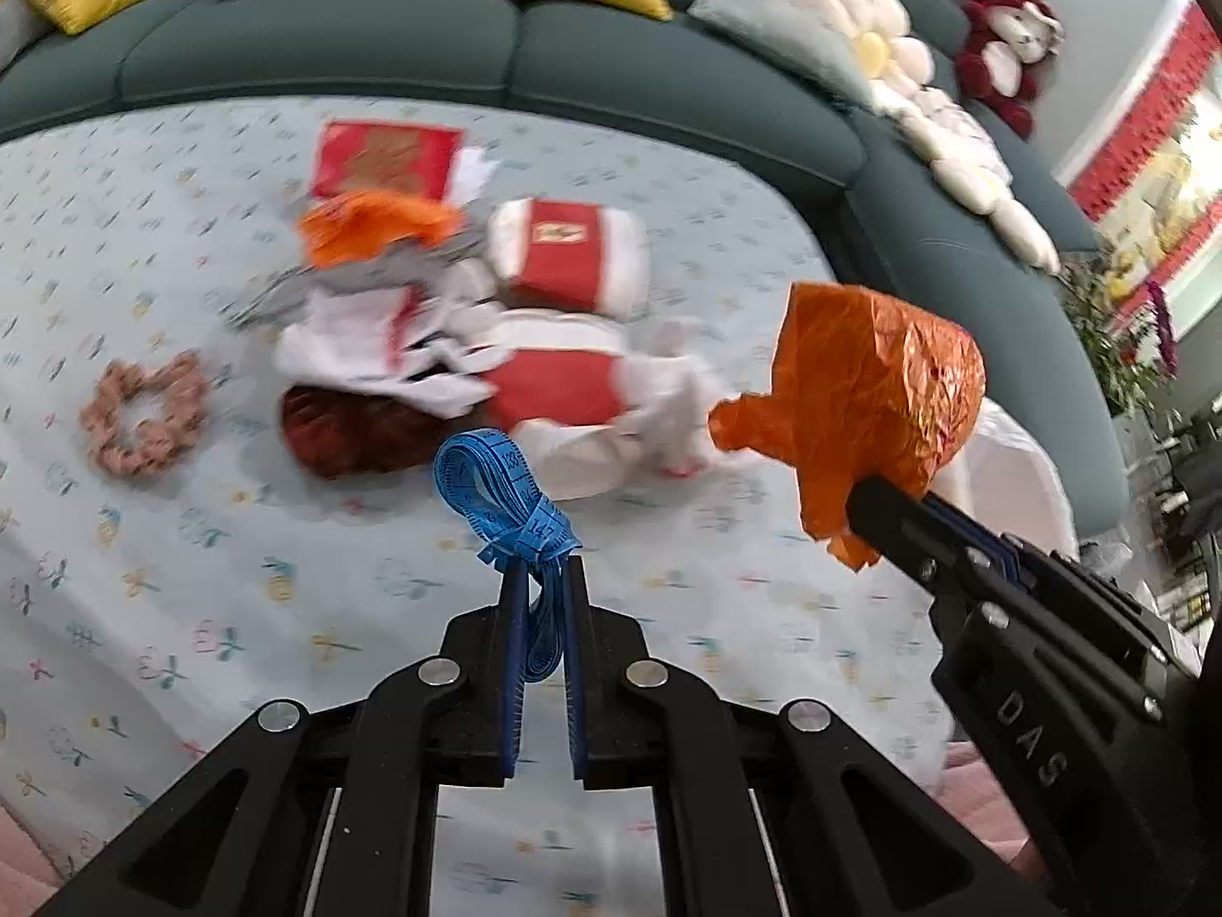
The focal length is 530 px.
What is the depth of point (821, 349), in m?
0.137
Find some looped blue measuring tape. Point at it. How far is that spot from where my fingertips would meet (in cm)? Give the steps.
Where the fingertips would meet: pixel (542, 571), depth ≈ 13.1 cm
Looped blue measuring tape: pixel (482, 475), depth ≈ 12.6 cm
Forward = object depth - fingertip depth = 12.6 - 13.1 = -0.5 cm
Right of the fingertips ≈ -1.4 cm
Down from the fingertips ≈ -2.5 cm
Distance = √(forward² + right² + down²) = √((-0.5)² + (-1.4)² + (-2.5)²) = 2.9 cm
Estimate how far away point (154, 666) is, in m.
0.161
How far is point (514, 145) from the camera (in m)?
0.381
